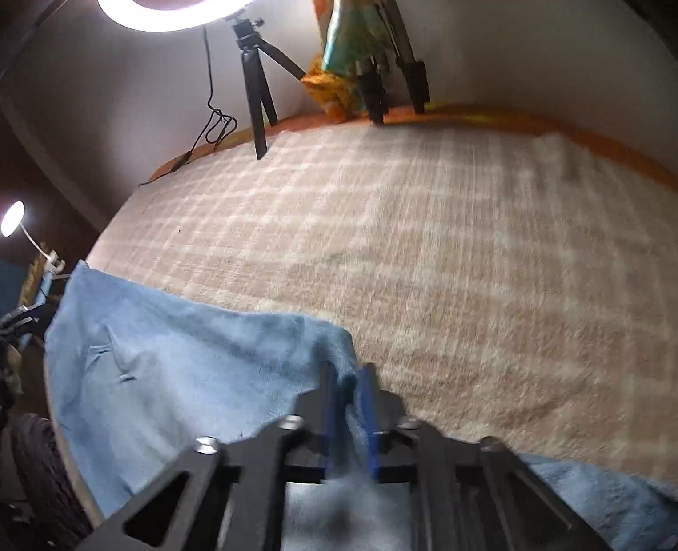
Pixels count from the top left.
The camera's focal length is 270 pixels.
Query: Is pixel column 352, row 322 nearer than 30 centimetres to the camera or not?
Options: No | Yes
Result: Yes
Query: Let me know the depth of pixel column 294, row 317.
Options: 8.1 centimetres | 4.4 centimetres | 2.4 centimetres | 14.8 centimetres
Result: 14.8 centimetres
Query: What's the 3D distance pixel column 352, row 322 to pixel column 193, row 193?
Options: 47.5 centimetres | 123.4 centimetres | 76.6 centimetres | 29.5 centimetres
Result: 29.5 centimetres
Query: What is the true 3D distance from pixel column 447, row 299 to pixel column 314, row 308?
Options: 3.5 centimetres | 5.1 centimetres | 7.4 centimetres | 10.9 centimetres
Result: 7.4 centimetres
Query: Find the depth of pixel column 314, row 308.
Options: 34.1 centimetres | 15.7 centimetres
Result: 15.7 centimetres
Query: Is the separation between pixel column 447, row 299 and the camera under 20 centimetres?
Options: No | Yes
Result: Yes
Query: camera to pixel column 193, row 193 distance pls
Options: 152.6 centimetres | 69.5 centimetres | 31.6 centimetres | 335.3 centimetres
Result: 31.6 centimetres
